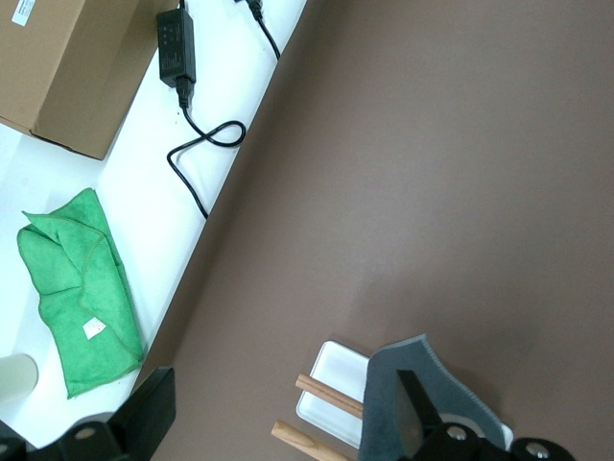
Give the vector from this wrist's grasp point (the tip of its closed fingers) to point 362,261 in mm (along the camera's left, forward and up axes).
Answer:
(-78, 317, 27)

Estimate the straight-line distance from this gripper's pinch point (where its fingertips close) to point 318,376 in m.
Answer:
0.336

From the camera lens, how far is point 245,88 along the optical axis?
1.779ft

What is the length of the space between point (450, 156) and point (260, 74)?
29.2 centimetres

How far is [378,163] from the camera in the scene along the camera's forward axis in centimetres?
48.6

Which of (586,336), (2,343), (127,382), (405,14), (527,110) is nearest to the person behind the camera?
(586,336)

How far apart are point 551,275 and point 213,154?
46.9cm

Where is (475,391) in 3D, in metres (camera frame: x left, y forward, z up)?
(-0.196, 0.438, -0.186)

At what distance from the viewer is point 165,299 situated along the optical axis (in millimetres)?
543

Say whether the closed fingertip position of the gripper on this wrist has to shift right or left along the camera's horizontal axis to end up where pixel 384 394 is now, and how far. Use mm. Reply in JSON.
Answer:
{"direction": "right", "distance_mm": 80}

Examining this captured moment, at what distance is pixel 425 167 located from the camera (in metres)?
0.473

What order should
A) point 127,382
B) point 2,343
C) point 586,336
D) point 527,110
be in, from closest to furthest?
point 586,336 < point 527,110 < point 127,382 < point 2,343

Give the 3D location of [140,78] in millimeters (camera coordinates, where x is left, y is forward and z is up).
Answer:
(266, 580, 246)

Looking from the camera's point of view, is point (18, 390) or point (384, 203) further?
point (18, 390)

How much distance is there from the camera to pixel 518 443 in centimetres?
9.8

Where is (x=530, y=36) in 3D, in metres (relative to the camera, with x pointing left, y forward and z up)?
(-0.273, 0.457, 0.245)

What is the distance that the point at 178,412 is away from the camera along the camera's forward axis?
522 millimetres

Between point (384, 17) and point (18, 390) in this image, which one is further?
point (18, 390)

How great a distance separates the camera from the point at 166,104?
0.570 m

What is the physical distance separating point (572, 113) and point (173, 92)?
0.544 m

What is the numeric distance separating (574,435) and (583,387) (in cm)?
5.4

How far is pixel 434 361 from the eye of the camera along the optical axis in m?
0.416

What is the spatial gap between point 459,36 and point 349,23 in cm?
14.7

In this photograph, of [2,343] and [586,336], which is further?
[2,343]

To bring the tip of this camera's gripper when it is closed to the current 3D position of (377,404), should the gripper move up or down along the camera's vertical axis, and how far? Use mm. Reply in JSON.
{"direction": "down", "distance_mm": 92}

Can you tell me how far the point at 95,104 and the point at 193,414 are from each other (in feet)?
1.509

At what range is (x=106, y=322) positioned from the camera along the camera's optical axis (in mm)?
541
